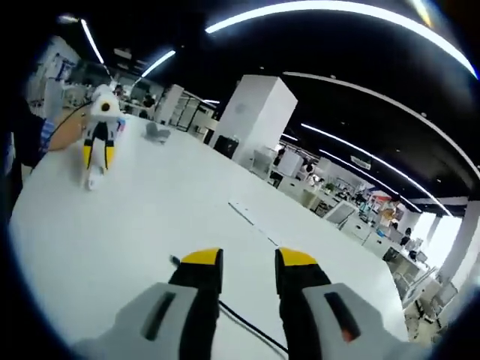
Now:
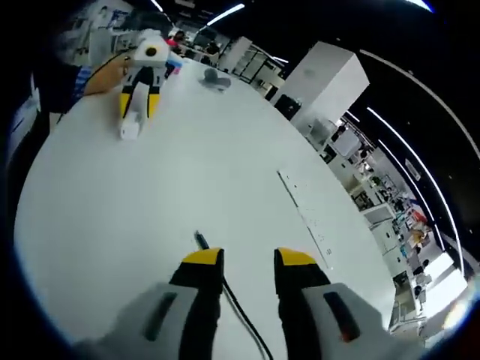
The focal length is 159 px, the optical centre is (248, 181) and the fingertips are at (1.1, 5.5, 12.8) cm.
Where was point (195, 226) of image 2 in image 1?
[167, 253]
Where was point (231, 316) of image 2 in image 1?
[227, 320]
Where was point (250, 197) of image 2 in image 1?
[209, 225]
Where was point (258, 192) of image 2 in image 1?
[215, 220]
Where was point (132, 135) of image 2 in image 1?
[96, 185]
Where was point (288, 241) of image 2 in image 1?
[256, 255]
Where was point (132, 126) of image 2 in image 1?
[96, 177]
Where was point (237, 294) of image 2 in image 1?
[226, 302]
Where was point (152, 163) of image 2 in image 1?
[119, 207]
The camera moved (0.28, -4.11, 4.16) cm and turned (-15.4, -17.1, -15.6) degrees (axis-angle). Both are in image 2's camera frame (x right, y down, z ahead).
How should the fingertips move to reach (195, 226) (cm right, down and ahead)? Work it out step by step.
Match in image 1: (167, 253)
Lens distortion: too large to triangulate
Depth by eye ~ 20.1 cm
Right of the camera ~ -7.2 cm
Down from the camera ~ 6.1 cm
Offset = (right, down, depth) - fingertips = (-7.2, 6.1, 20.1) - (1.1, 5.5, 12.8) = (-8.3, 0.6, 7.3) cm
Is that point where the fingertips would close? no
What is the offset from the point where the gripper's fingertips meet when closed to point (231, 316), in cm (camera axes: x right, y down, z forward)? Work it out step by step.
Match in image 1: (227, 320)
Lens distortion: too large to triangulate
Depth by eye ~ 13.8 cm
Right of the camera ~ -2.0 cm
Down from the camera ~ 16.1 cm
Offset = (right, down, depth) - fingertips = (-2.0, 16.1, 13.8) - (1.1, 5.5, 12.8) = (-3.1, 10.6, 1.0) cm
Is that point where the fingertips would close? no
